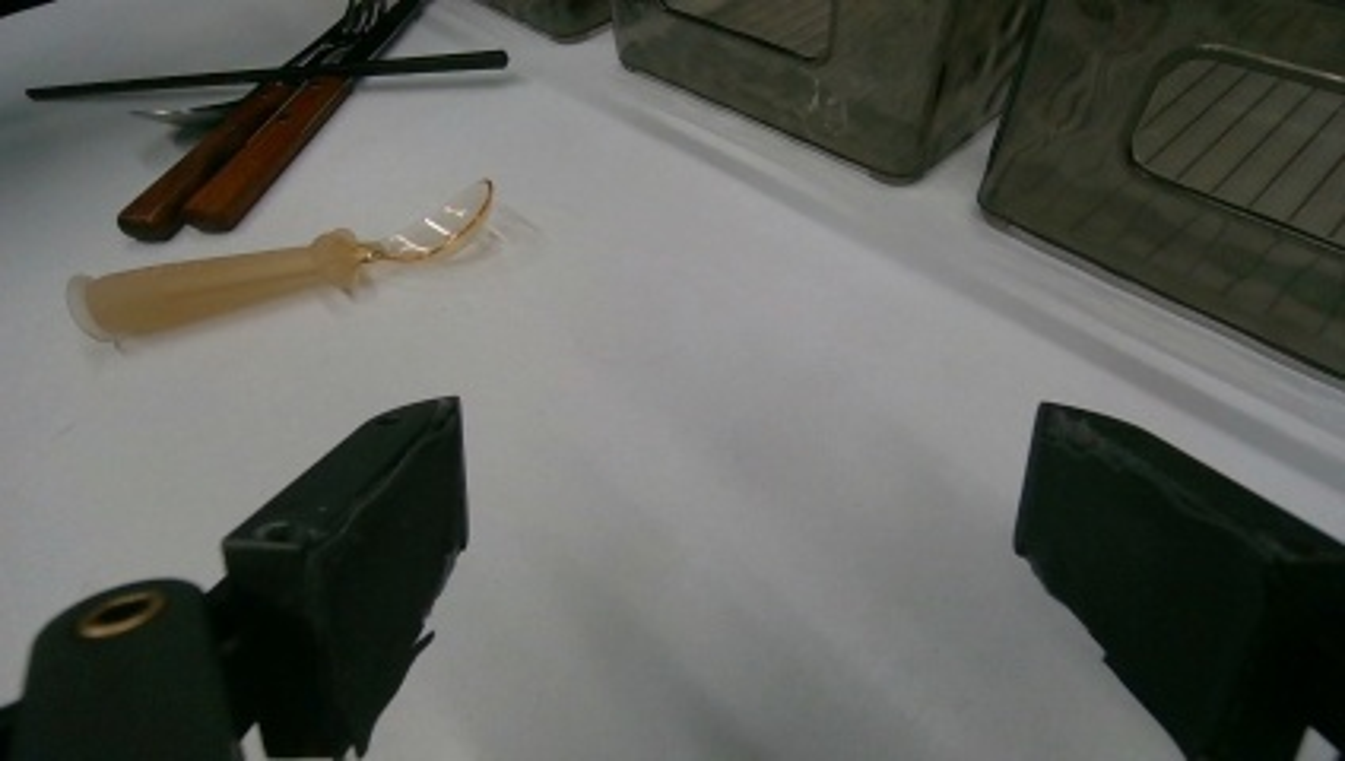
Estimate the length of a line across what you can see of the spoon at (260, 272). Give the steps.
True size ≈ 12.3 cm
Endpoints: (73, 316), (484, 220)
Apparent size = sqrt((484 - 73)^2 + (316 - 220)^2) = 422 px
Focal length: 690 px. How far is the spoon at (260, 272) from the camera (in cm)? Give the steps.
Distance from the camera = focal length * true size / apparent size = 690 * 12.3 / 422 = 20.1 cm
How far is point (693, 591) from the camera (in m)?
0.14
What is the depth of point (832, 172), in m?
0.23
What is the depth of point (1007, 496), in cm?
15.2
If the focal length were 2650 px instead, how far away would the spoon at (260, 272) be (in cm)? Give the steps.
Distance from the camera = focal length * true size / apparent size = 2650 * 12.3 / 422 = 77.2 cm
